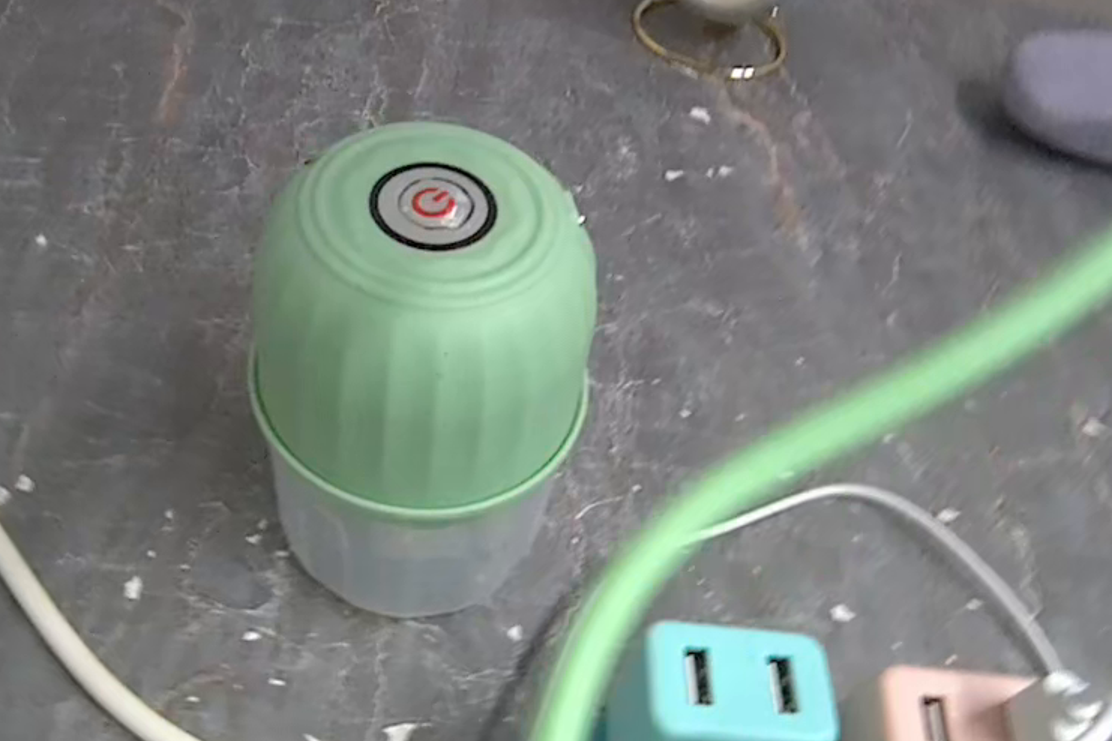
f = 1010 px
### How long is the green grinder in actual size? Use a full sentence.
Lengthwise, the green grinder comes in at around 12.3 centimeters.

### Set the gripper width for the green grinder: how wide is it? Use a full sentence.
A grasp on the green grinder requires a jaw opening of about 7.9 centimeters.

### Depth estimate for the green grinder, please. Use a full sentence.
From the lens, the green grinder is about 21.6 centimeters away.

